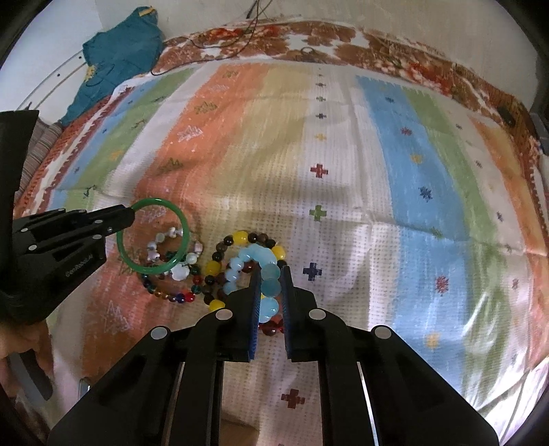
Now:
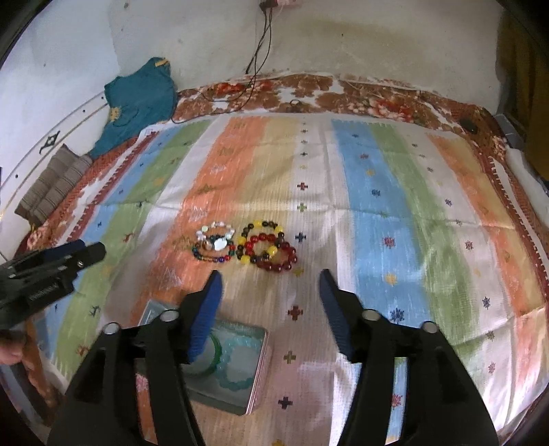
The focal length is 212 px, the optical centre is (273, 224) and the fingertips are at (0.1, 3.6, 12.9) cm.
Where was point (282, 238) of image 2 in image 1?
[282, 271]
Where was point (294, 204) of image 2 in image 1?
[306, 206]
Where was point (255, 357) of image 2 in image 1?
out of view
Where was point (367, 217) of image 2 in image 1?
[418, 239]
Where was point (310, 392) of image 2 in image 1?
out of view
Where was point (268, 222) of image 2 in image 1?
[258, 235]
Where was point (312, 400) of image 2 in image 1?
out of view
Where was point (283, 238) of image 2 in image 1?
[283, 272]
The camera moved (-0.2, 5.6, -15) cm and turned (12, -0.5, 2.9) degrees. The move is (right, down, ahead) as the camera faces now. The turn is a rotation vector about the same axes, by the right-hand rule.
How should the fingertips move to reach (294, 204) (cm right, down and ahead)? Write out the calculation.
Same point in image 1: (306, 206)
Lens distortion: small
With the camera's turn undone = (306, 206) rotated by (-12, 0.5, -2.9) degrees = (308, 249)
Disparity in y = 249 - 204 = 45 px
Pixels from centre = 249 - 224 = 25 px
Depth = (focal length * move down - pixels from centre * move ahead) / disparity = (212 * 5.6 - 25 * (-15)) / 45 = (1187.2 - (-375)) / 45 = 1562.2 / 45 = 34.7 cm
Right of the camera = (x - centre x) * depth / focal length = (294 - 273) * 34.7 / 212 = 3.4 cm
Down from the camera = (y - centre y) * depth / focal length = (204 - 224) * 34.7 / 212 = -3.3 cm
Offset = (right, down, depth) - fingertips = (3.4, -3.3, 34.7) - (0.1, 3.6, 12.9) = (3.3, -6.9, 21.8) cm
Between the fingers? no
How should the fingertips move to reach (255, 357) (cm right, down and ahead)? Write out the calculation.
Same point in image 1: out of view, so can't triangulate
Depth by eye ~ 21.1 cm
Right of the camera ~ -2.2 cm
Down from the camera ~ 15.5 cm
Offset = (right, down, depth) - fingertips = (-2.2, 15.5, 21.1) - (0.1, 3.6, 12.9) = (-2.3, 11.9, 8.2) cm
Between the fingers? no
